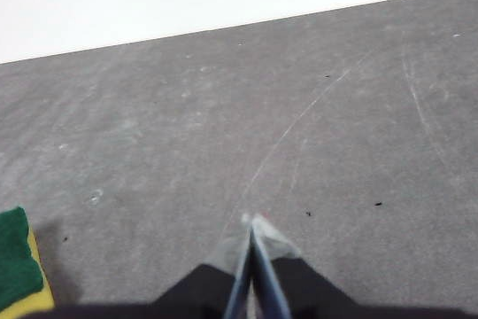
Q: For the sponge, give the up-or-down offset from the gripper's boresight in the wrist image. Roughly is fine.
A: That's 9 centimetres down, gripper frame.
Q: Still short of the sponge after the jaws advance 20 centimetres straight ahead? (yes/no)
A: no
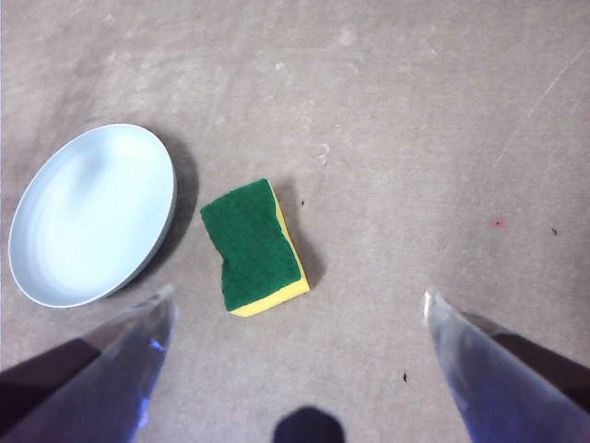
Q: Still short of the sponge after the jaws advance 23 centimetres straight ahead? (yes/no)
A: no
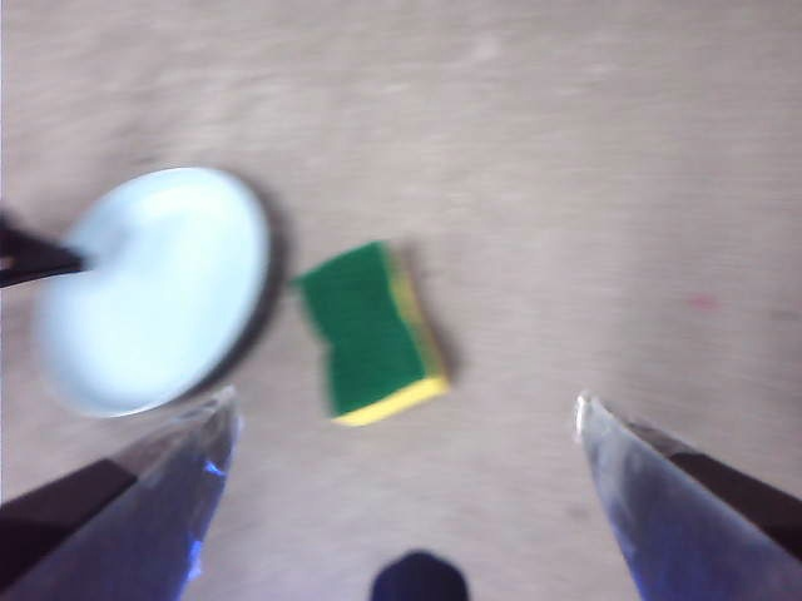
Q: Still short of the sponge after the jaws advance 40 centimetres straight ahead? (yes/no)
A: no
